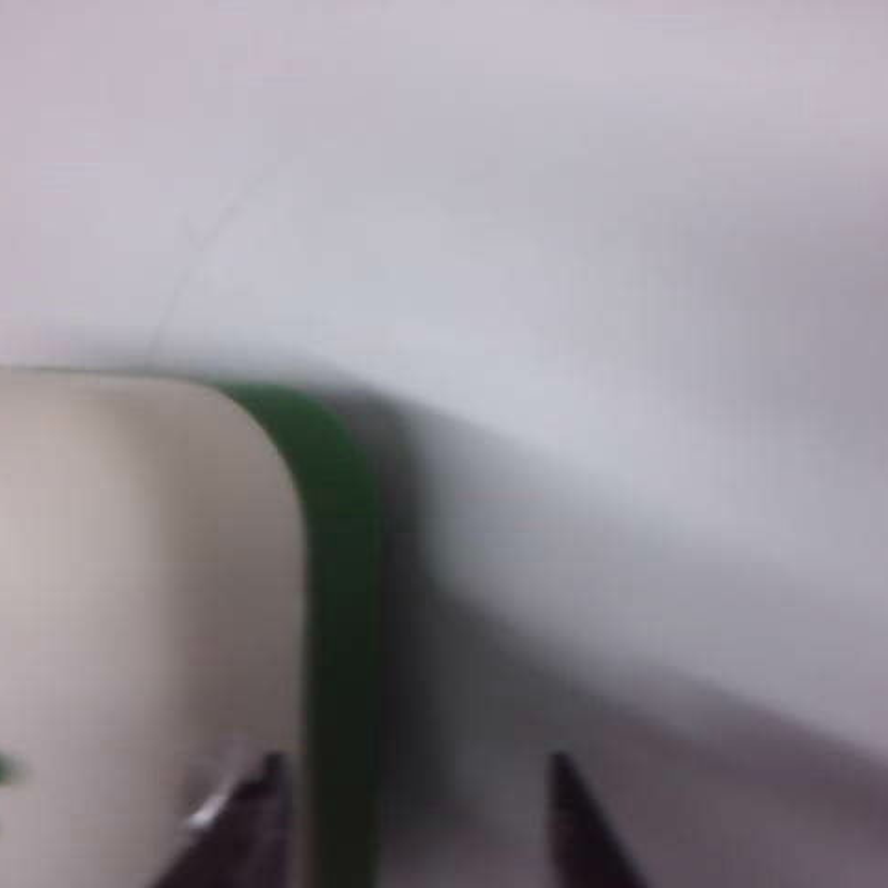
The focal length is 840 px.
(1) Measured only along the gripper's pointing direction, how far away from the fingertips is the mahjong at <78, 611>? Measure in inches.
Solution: 0.4 inches
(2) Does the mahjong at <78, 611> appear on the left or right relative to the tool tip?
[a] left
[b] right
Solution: [a] left
